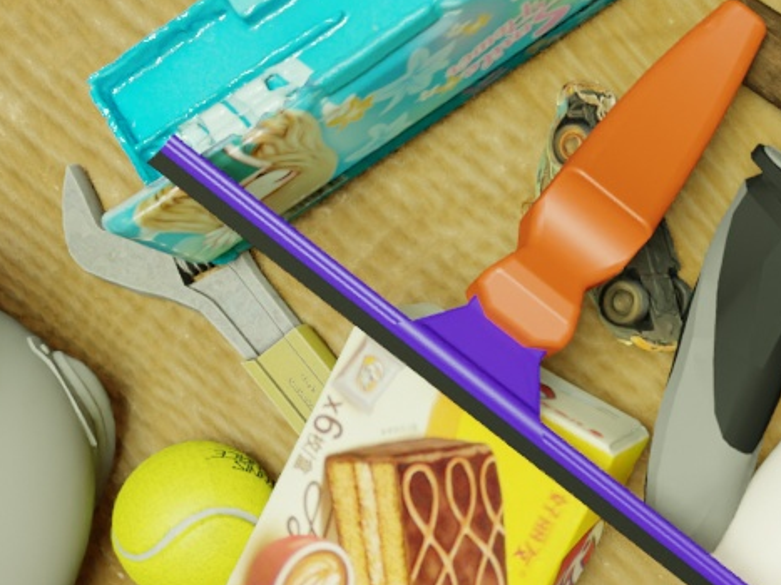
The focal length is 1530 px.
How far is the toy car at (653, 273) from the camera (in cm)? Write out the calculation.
Opposite edges: (562, 88), (669, 352)
Real span ≈ 11.2 cm
Apparent span = √((669 - 562)² + (352 - 88)²) = 285 px
Depth = focal length · real span / apparent span = 1530 · 11.2 / 285 = 60.1 cm
